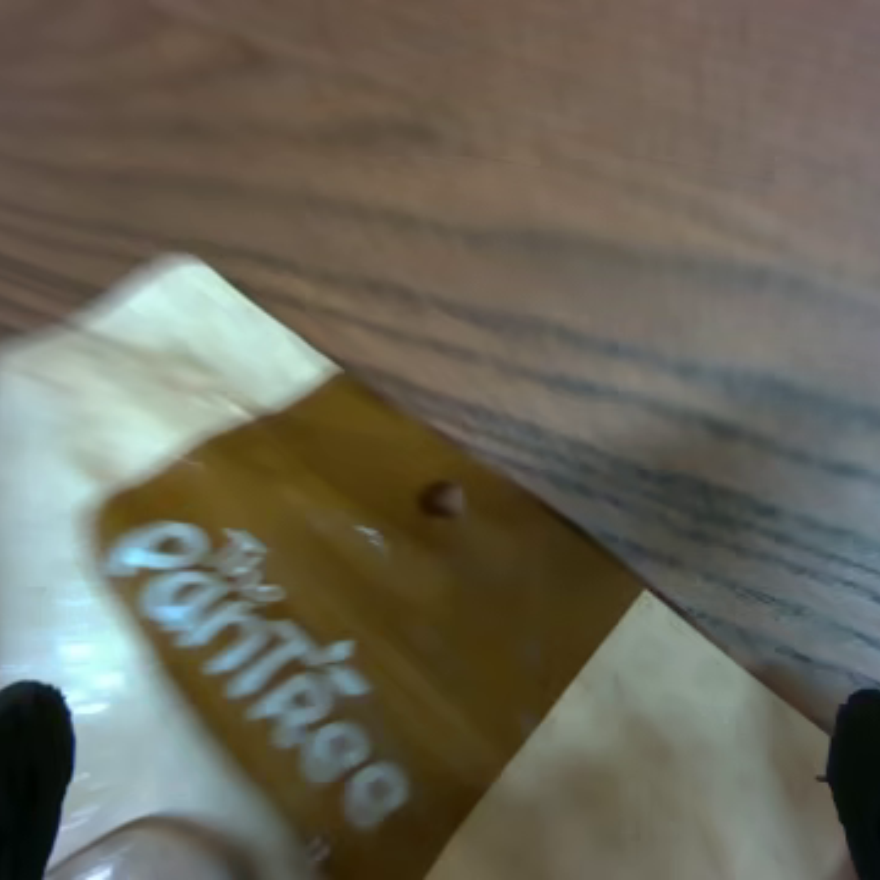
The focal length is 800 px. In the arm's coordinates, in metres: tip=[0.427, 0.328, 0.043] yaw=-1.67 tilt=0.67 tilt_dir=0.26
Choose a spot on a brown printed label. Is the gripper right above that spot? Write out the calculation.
Brown printed label: pixel (377, 607)
Spot straight below the gripper: (525, 684)
Offset right in the picture ≈ -0.026 m
Offset up in the picture ≈ 0.012 m
Picture right, in the arm's axes = (cos(yaw), sin(yaw)) = (cos(-1.67), sin(-1.67)) = (-0.099, -0.995)
Picture up, in the arm's axes = (-sin(yaw), cos(yaw)) = (0.995, -0.099)
Move = offset right × picture right + offset up × picture up = -0.026 × (-0.099, -0.995) + 0.012 × (0.995, -0.099) = (0.015, 0.025) m
New position = tip + move = (0.427, 0.328) + (0.015, 0.025) = (0.442, 0.353) m
Distance to move = √(0.015² + 0.025²) = 0.029 m
Lined up (within 0.02 m)? 0.029 ≥ 0.02, so no
